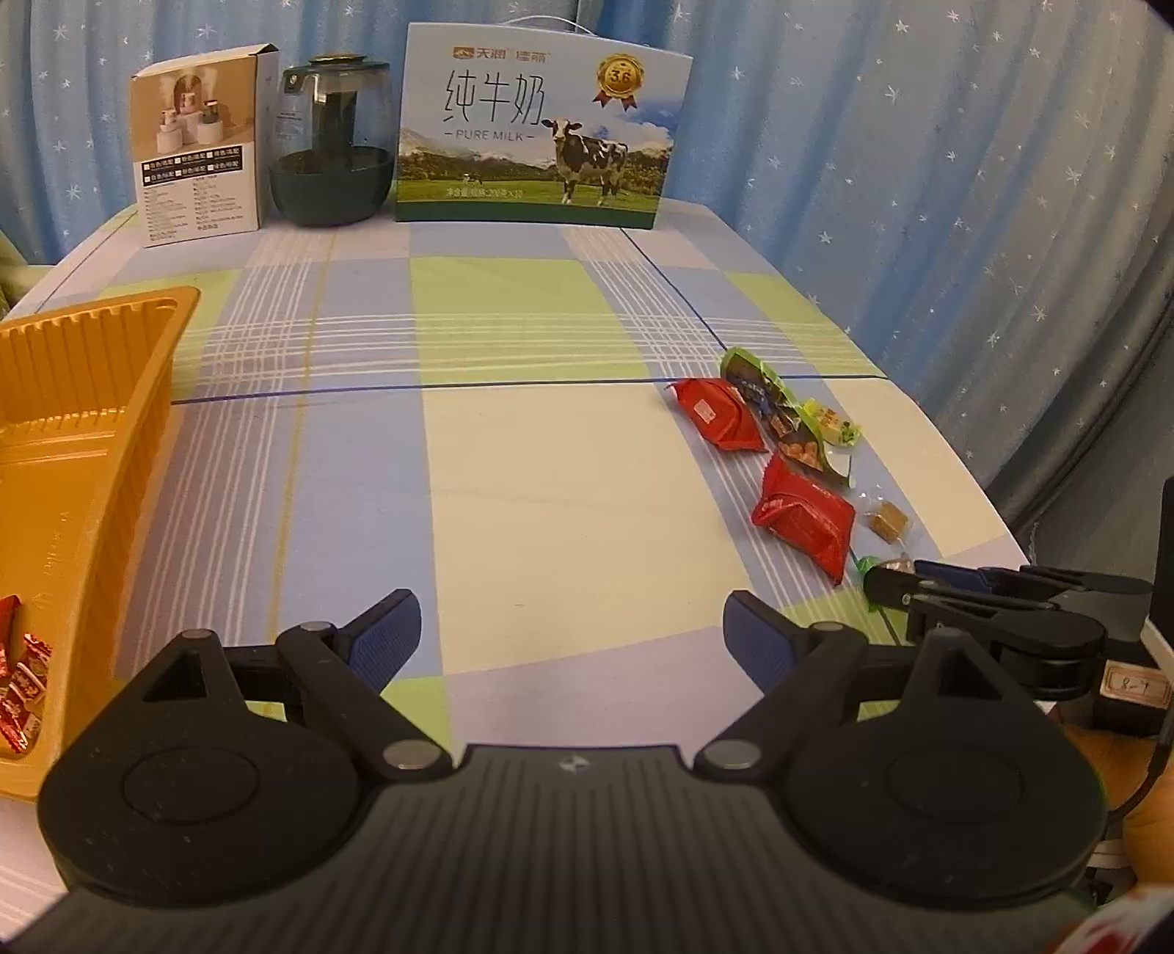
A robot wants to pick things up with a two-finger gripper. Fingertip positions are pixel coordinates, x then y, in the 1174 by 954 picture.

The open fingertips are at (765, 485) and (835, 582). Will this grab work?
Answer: No

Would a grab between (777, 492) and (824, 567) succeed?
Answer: No

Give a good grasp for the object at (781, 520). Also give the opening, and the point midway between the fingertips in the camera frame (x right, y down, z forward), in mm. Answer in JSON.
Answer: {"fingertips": [[732, 522], [853, 555]], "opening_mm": 73, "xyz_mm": [114, 39, 263]}

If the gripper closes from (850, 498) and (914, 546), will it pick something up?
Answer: Yes

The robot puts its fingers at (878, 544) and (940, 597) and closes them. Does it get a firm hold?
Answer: No

